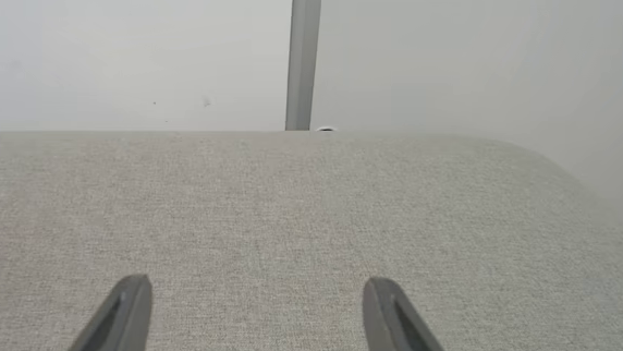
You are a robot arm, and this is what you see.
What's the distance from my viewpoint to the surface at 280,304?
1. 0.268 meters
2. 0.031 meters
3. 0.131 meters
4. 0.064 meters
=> 1. 0.268 meters
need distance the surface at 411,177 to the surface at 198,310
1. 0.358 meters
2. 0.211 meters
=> 2. 0.211 meters
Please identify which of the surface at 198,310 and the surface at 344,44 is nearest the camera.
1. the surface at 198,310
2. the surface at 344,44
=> 1. the surface at 198,310
